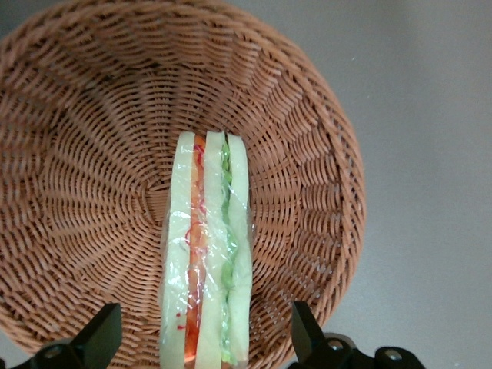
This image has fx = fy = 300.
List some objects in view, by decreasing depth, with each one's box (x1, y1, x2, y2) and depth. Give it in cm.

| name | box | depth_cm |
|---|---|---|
| brown wicker basket | [0, 0, 365, 367] | 23.2 |
| wrapped sandwich | [160, 132, 252, 369] | 15.9 |

